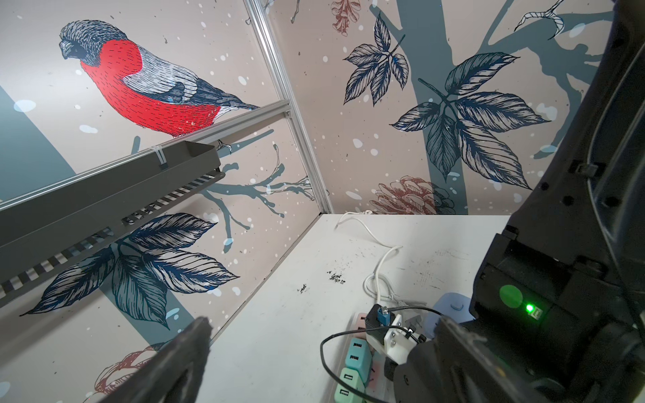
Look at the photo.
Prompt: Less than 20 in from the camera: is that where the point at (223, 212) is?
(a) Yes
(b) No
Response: (b) No

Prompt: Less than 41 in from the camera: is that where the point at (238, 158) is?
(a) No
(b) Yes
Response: (b) Yes

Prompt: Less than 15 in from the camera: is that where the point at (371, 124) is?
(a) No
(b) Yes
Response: (a) No

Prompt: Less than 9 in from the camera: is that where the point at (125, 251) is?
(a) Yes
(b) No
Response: (b) No

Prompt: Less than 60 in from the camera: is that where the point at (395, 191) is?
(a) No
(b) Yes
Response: (b) Yes

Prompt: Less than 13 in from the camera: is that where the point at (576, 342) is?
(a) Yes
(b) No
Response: (a) Yes

